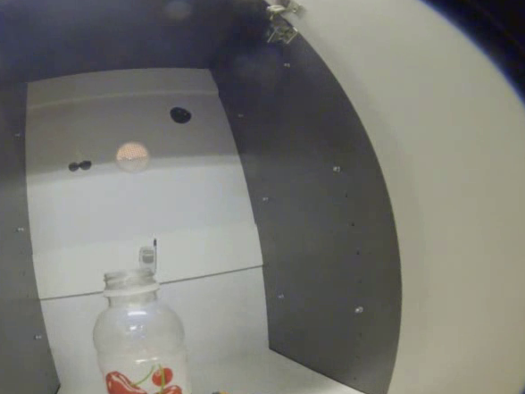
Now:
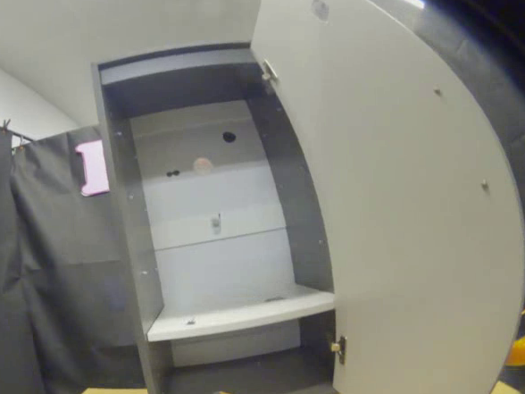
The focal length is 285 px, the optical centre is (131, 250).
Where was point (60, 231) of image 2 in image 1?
out of view
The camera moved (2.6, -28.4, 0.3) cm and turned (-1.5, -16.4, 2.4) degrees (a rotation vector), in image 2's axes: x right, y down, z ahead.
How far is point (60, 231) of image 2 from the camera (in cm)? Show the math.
Same point in image 1: out of view, so can't triangulate
Depth by eye ~ 135.0 cm
